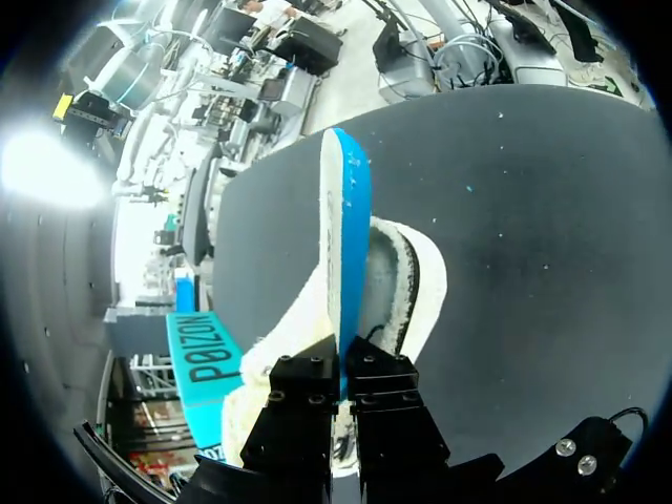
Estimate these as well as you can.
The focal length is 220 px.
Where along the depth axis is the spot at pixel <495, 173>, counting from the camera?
11.6 cm
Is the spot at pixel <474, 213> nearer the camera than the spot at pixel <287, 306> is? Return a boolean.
true
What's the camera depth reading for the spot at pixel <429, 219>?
15.2 cm
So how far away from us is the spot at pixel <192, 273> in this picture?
114.5 cm
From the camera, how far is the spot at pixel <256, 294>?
34.6 cm
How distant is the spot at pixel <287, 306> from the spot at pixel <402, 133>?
23.7 cm
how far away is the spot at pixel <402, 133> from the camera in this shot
17.0 cm
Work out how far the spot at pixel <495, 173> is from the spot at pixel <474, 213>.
3.3 cm
